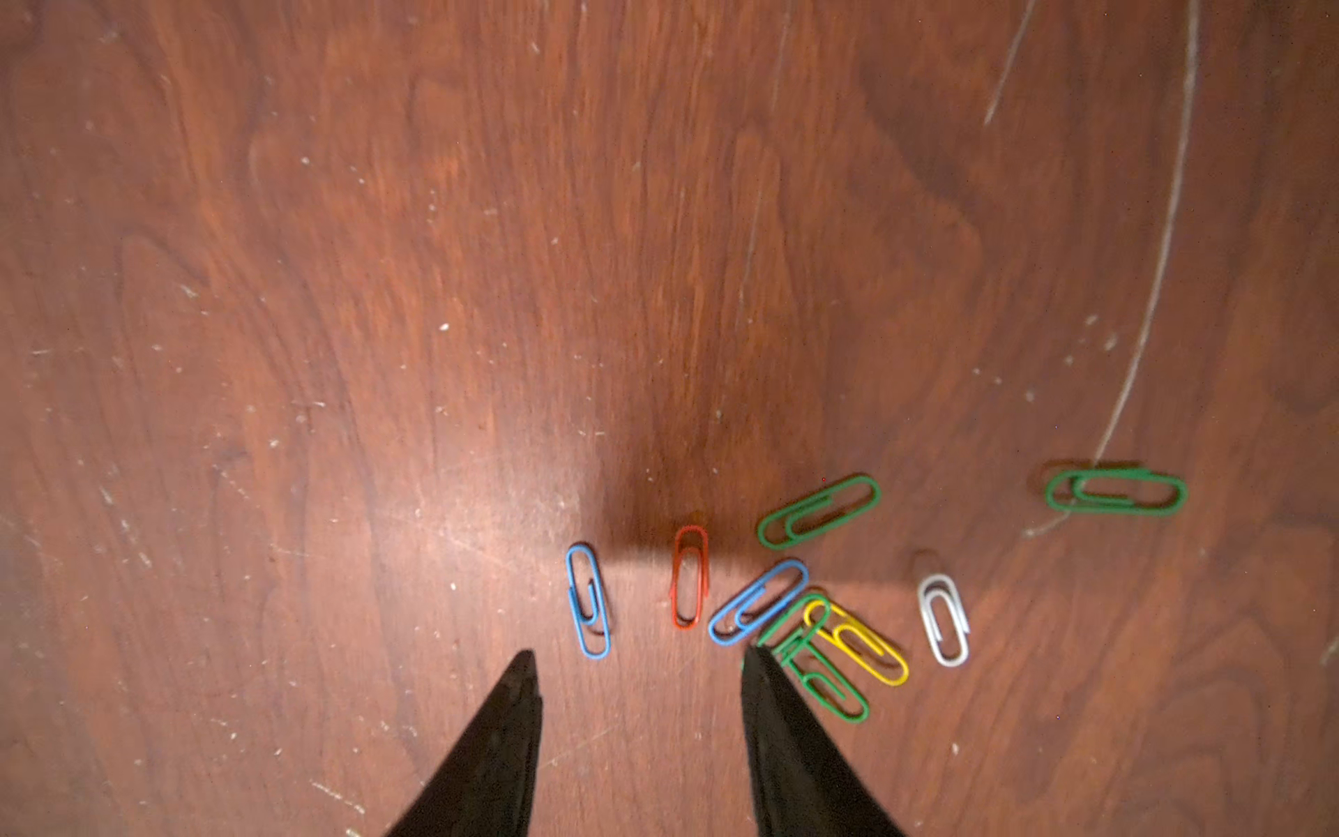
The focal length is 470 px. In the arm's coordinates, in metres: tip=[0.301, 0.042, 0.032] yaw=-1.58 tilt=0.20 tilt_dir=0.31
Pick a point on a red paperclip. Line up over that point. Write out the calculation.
Red paperclip: at (685, 530)
Where the gripper would land: (655, 600)
Error right in the image ~ 0.007 m
Error up in the image ~ 0.019 m
Image right, in the arm's axes = (cos(yaw), sin(yaw)) = (cos(-1.58), sin(-1.58)) = (-0.009, -1.000)
Image up, in the arm's axes = (-sin(yaw), cos(yaw)) = (1.000, -0.009)
Move = error right * image right + error up * image up = 0.007 * (-0.009, -1.000) + 0.019 * (1.000, -0.009) = (0.019, -0.007) m
New position = tip + move = (0.301, 0.042) + (0.019, -0.007) = (0.320, 0.035) m
Length of the move = sqrt(0.019**2 + (-0.007)**2) = 0.02025 m
Lined up already (within 0.02 m)? 0.02025 >= 0.02, so no
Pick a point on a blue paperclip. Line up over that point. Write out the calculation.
Blue paperclip: at (746, 623)
Where the gripper would land: (655, 600)
Error right in the image ~ 0.022 m
Error up in the image ~ -0.003 m
Image right, in the arm's axes = (cos(yaw), sin(yaw)) = (cos(-1.58), sin(-1.58)) = (-0.009, -1.000)
Image up, in the arm's axes = (-sin(yaw), cos(yaw)) = (1.000, -0.009)
Move = error right * image right + error up * image up = 0.022 * (-0.009, -1.000) + (-0.003) * (1.000, -0.009) = (-0.003, -0.022) m
New position = tip + move = (0.301, 0.042) + (-0.003, -0.022) = (0.298, 0.020) m
Length of the move = sqrt((-0.003)**2 + (-0.022)**2) = 0.022 m
Lined up already (within 0.02 m)? 0.022 >= 0.02, so no
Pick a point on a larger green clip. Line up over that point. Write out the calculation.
Larger green clip: at (1095, 503)
Where the gripper would land: (655, 600)
Error right in the image ~ 0.096 m
Error up in the image ~ 0.030 m
Image right, in the arm's axes = (cos(yaw), sin(yaw)) = (cos(-1.58), sin(-1.58)) = (-0.009, -1.000)
Image up, in the arm's axes = (-sin(yaw), cos(yaw)) = (1.000, -0.009)
Move = error right * image right + error up * image up = 0.096 * (-0.009, -1.000) + 0.030 * (1.000, -0.009) = (0.029, -0.096) m
New position = tip + move = (0.301, 0.042) + (0.029, -0.096) = (0.330, -0.054) m
Length of the move = sqrt(0.029**2 + (-0.096)**2) = 0.100 m
Lined up already (within 0.02 m)? 0.100 >= 0.02, so no
